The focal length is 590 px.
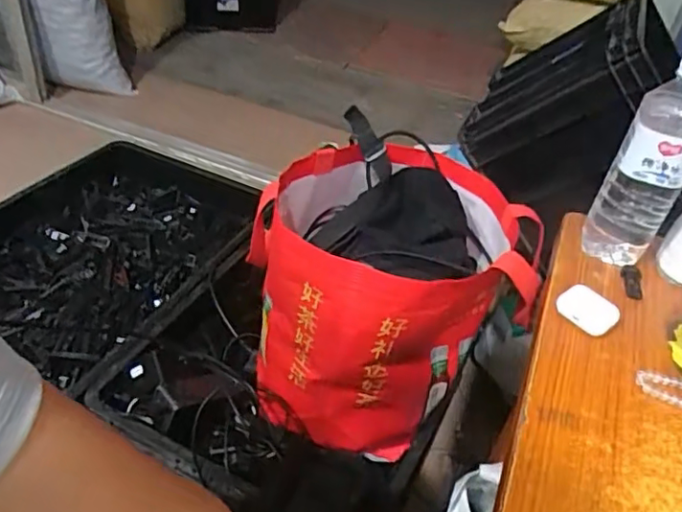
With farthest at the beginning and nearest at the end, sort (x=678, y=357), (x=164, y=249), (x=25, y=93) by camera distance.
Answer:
(x=25, y=93)
(x=164, y=249)
(x=678, y=357)

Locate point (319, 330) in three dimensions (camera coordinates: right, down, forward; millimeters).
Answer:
(-23, 81, 640)

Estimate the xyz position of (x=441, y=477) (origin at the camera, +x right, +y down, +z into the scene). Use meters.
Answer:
(0.180, 0.398, 1.057)

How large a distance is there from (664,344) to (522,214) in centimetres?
23.3

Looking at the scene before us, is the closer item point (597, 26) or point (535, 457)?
point (535, 457)

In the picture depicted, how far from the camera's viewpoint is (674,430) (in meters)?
0.457

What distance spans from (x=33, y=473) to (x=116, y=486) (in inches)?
1.41

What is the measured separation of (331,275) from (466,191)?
0.278 metres

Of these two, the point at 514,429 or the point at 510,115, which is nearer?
the point at 514,429

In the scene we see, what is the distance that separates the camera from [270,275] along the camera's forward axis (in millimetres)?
698

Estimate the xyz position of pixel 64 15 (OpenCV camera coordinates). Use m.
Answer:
(-0.854, -0.741, 1.818)

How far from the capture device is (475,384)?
47.55 inches

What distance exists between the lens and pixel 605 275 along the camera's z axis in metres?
0.596

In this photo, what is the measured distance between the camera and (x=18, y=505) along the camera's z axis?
0.823ft

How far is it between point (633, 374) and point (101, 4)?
6.289 ft

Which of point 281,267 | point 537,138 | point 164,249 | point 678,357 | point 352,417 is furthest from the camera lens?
point 164,249

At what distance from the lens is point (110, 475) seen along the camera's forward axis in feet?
0.885

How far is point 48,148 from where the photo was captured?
1.935m

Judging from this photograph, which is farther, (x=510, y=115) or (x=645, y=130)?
(x=510, y=115)

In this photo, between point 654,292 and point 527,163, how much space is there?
453 mm

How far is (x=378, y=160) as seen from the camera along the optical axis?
0.750m

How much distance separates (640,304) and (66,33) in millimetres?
1896

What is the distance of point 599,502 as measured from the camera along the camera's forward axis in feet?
1.315
